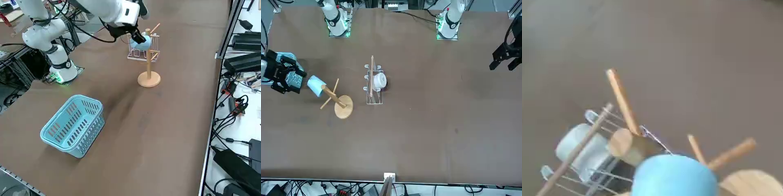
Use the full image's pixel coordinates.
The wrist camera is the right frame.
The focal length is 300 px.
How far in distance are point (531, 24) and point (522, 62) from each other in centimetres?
21.0

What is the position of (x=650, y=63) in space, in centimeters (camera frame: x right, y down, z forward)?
(-0.2, -9.1, 81.6)

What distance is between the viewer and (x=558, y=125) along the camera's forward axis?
92.5cm

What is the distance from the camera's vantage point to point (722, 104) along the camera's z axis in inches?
24.59

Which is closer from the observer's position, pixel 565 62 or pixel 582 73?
pixel 582 73

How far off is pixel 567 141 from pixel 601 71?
377 millimetres

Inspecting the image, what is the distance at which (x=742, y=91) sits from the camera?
61.1 centimetres

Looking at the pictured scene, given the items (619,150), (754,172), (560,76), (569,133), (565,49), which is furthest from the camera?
(565,49)

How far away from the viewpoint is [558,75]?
3.458 ft

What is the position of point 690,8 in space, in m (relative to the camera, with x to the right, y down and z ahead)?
(0.106, -0.242, 0.828)

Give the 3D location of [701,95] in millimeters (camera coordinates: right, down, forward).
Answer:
(111, -6, 669)

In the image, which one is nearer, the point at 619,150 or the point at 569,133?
the point at 619,150

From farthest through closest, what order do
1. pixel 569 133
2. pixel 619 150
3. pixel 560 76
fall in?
pixel 560 76
pixel 569 133
pixel 619 150

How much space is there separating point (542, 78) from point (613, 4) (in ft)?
1.17

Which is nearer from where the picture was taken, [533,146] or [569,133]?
[569,133]

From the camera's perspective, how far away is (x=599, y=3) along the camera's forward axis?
3.695ft

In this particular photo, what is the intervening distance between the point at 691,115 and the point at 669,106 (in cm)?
7.3

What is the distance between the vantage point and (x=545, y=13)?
1.35 m

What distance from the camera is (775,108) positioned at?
0.55 metres

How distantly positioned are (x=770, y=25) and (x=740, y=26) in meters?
0.07

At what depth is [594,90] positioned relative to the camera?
90.2 cm

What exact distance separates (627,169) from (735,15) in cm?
44.1

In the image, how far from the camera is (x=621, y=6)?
1033mm
